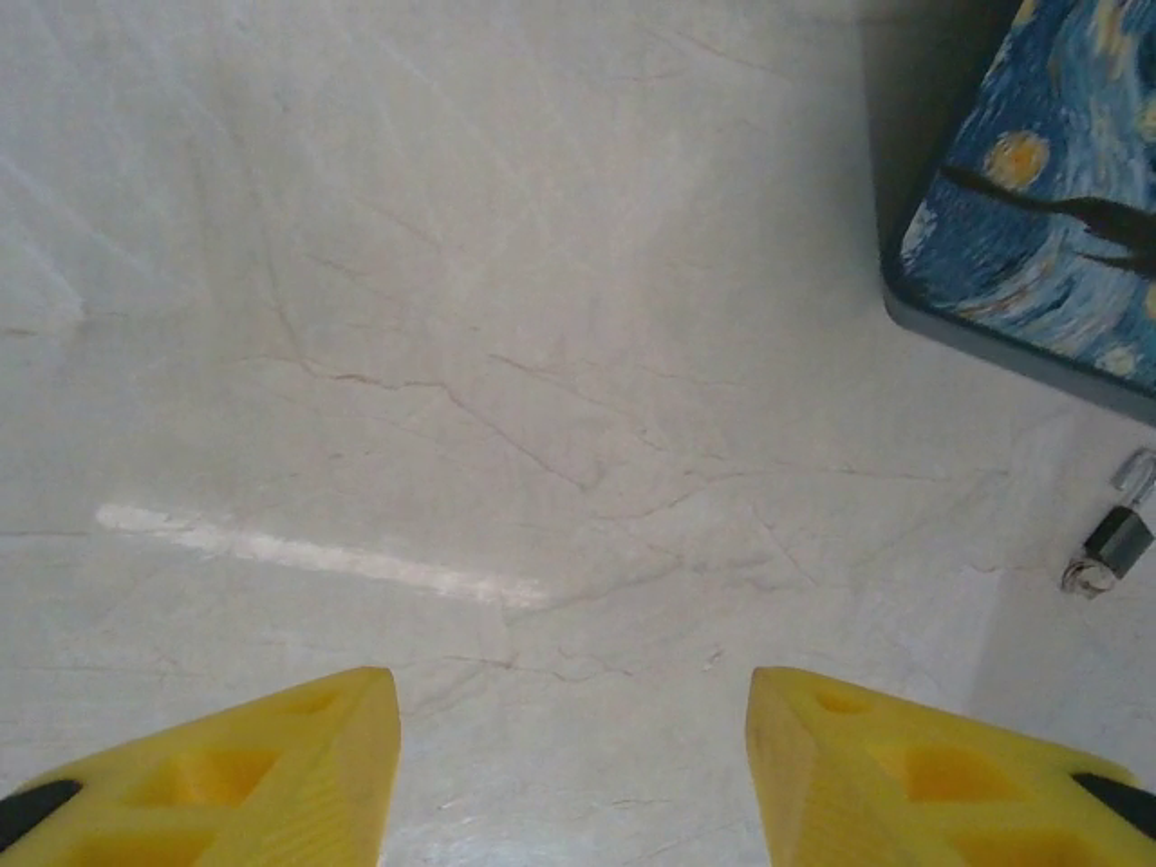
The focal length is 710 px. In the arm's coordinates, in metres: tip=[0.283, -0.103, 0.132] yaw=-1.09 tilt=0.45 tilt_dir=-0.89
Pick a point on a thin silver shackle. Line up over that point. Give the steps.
Thin silver shackle: pixel (1135, 475)
Going straight down, the gripper lands at: (383, 428)
Offset right in the picture ≈ 0.374 m
Offset up in the picture ≈ -0.085 m
Picture right, in the arm's axes = (cos(yaw), sin(yaw)) = (cos(-1.09), sin(-1.09)) = (0.462, -0.887)
Picture up, in the arm's axes = (-sin(yaw), cos(yaw)) = (0.887, 0.462)
Move = offset right × picture right + offset up × picture up = 0.374 × (0.462, -0.887) + (-0.085) × (0.887, 0.462) = (0.097, -0.371) m
New position = tip + move = (0.283, -0.103) + (0.097, -0.371) = (0.380, -0.474) m
Distance to move = √(0.097² + (-0.371)²) = 0.383 m
Lined up to begin with (within 0.02 m)? 0.383 ≥ 0.02, so no
